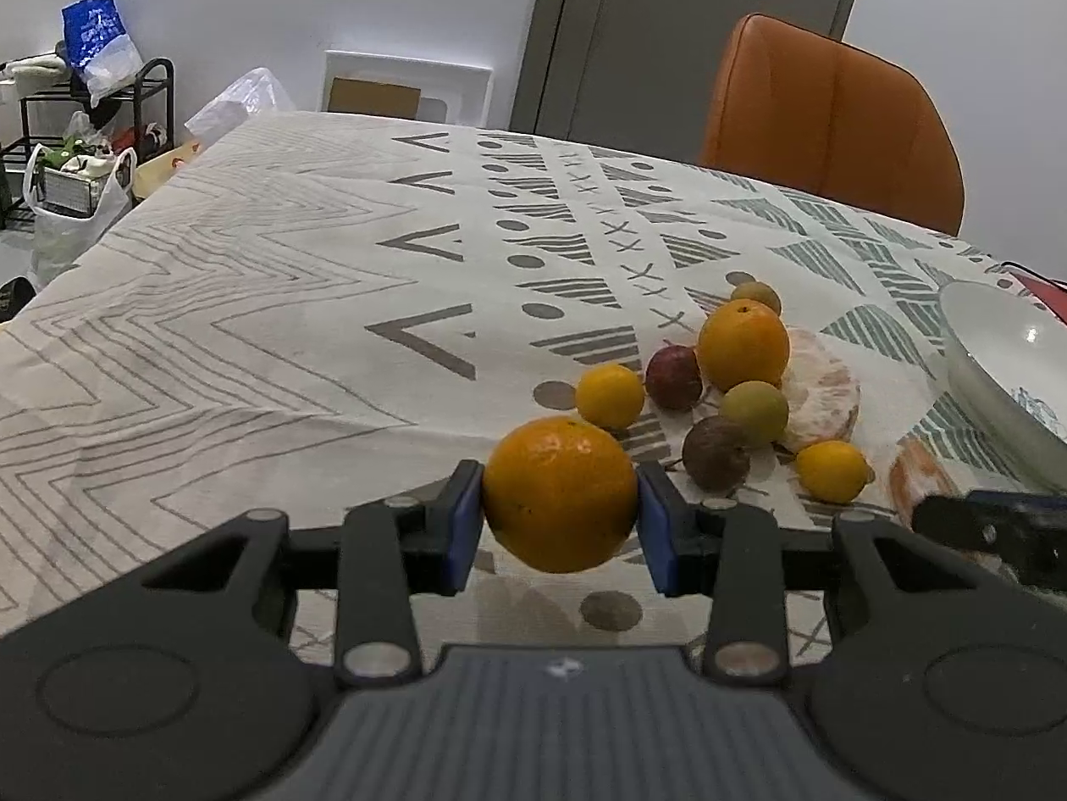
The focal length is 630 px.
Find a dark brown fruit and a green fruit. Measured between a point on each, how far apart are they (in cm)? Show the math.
Dark brown fruit: at (713, 447), depth ≈ 20.9 cm
Green fruit: at (750, 404), depth ≈ 23.4 cm
Offset in the image plane ≈ 2.3 cm
Depth offset = 23.4 − 20.9 = 2.5 cm
Straight-line distance = √(offset in the image plane² + depth offset²) = √(2.3² + 2.5²) = 3.4 cm
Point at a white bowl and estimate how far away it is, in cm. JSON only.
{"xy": [1037, 381], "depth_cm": 34.3}
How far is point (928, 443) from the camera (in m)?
0.266
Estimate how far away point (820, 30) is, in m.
1.600
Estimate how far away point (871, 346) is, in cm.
32.8
